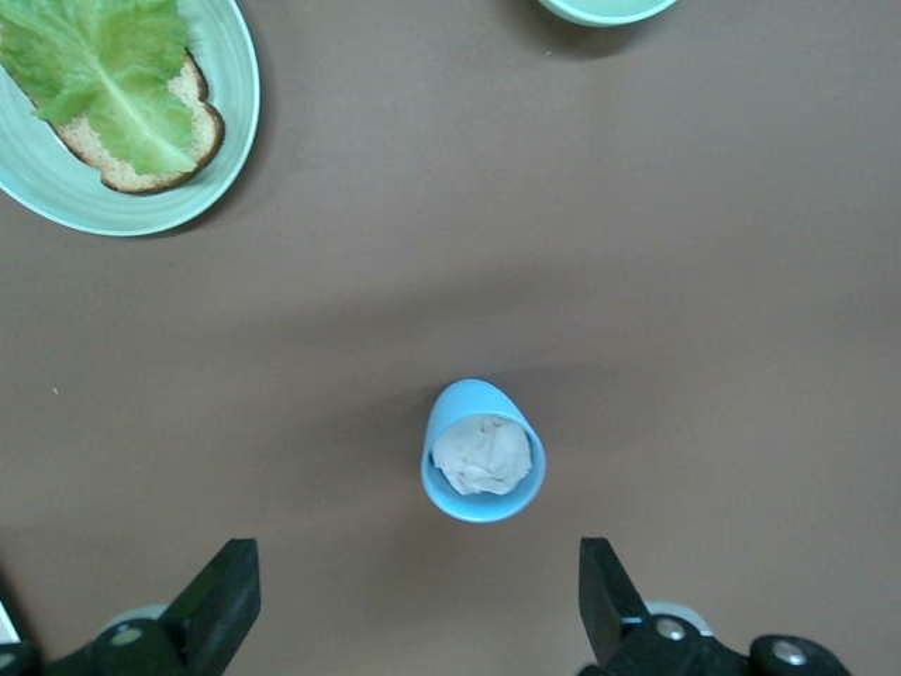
Q1. Camera view: the sky-blue cup at x=482, y=451 left or right of the gripper? Return JSON.
A1. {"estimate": "right"}

Q2. fingertips to the sky-blue cup at x=482, y=451, forward component along the approach axis only, in centimetres? Return JSON.
A2. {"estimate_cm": 21.3}

